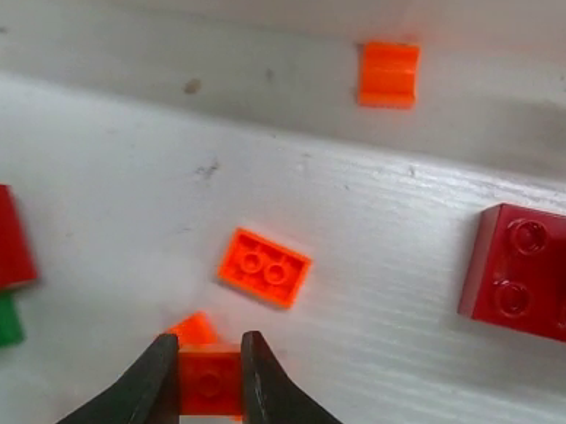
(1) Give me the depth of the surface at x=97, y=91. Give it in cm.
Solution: 18.6
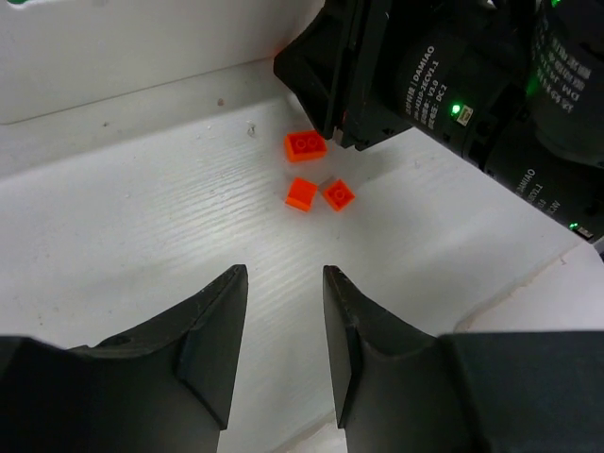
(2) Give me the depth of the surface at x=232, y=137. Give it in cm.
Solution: 23.5
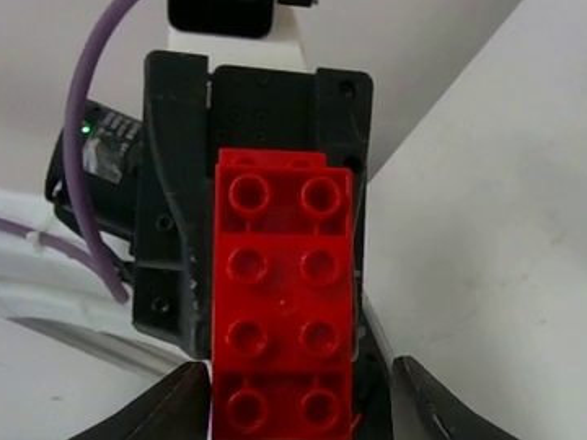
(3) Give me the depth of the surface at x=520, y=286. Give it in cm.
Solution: 45.3
